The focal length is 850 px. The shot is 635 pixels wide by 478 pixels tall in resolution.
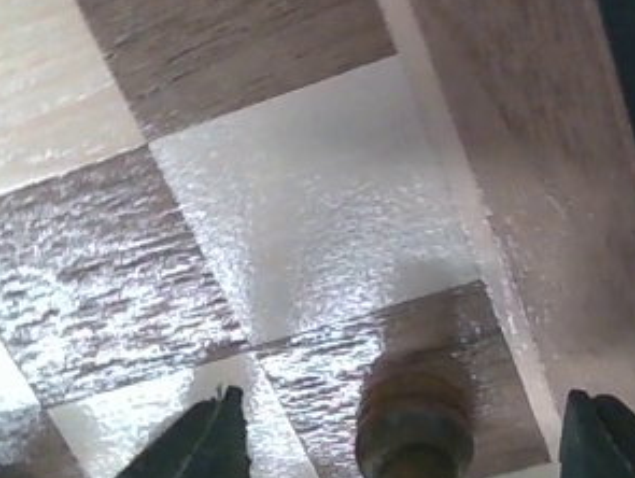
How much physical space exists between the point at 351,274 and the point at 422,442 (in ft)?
0.07

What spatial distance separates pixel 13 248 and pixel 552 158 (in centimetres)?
6.5

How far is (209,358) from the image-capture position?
0.11 m

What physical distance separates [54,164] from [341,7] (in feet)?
0.13

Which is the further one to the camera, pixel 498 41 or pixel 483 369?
pixel 483 369

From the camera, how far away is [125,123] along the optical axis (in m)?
0.10

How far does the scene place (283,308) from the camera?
0.349ft

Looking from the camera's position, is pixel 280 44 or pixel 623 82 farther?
pixel 623 82

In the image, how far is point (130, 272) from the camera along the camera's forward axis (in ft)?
0.35

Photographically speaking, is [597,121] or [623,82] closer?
[597,121]

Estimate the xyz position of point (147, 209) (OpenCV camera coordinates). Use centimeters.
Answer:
(-2.0, -0.4, 10.2)

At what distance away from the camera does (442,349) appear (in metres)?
0.11

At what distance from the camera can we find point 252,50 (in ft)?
0.30

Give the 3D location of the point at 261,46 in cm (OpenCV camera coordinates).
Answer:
(-0.6, -2.1, 9.0)

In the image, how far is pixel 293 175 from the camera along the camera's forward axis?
97 mm

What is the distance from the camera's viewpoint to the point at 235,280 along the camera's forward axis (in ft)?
0.34

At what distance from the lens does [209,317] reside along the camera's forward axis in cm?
10.8

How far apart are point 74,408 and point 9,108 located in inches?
1.66

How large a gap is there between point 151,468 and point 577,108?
0.184 feet

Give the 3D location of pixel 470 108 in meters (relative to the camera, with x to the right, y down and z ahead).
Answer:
(0.017, -0.014, 0.091)

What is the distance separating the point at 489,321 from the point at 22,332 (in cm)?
5.9
